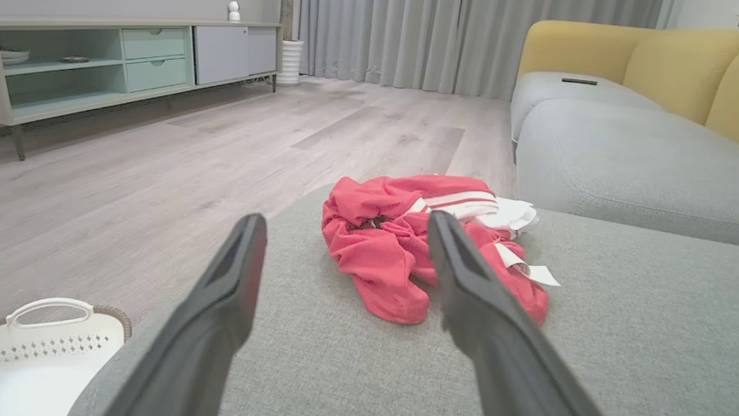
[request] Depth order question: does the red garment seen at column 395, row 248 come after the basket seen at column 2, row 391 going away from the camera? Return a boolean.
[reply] False
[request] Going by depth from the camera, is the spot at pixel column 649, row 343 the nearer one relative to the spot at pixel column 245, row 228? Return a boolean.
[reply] False
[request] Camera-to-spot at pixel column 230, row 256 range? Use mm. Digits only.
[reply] 89
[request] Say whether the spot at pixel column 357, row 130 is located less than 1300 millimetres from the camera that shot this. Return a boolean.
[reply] False
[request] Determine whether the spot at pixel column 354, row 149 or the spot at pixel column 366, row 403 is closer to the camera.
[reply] spot at pixel column 366, row 403
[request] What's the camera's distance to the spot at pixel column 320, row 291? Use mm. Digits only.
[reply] 359
